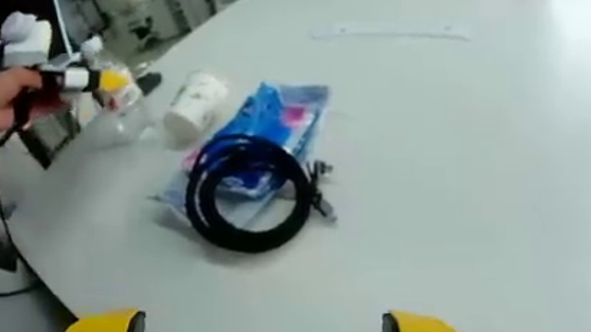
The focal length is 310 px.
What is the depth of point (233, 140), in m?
0.29
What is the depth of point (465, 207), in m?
0.20
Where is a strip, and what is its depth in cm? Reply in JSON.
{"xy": [386, 32], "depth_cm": 46.9}
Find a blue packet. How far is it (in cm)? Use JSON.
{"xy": [278, 128], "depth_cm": 32.3}
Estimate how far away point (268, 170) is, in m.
0.28
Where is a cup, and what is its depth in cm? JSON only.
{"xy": [191, 107], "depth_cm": 37.6}
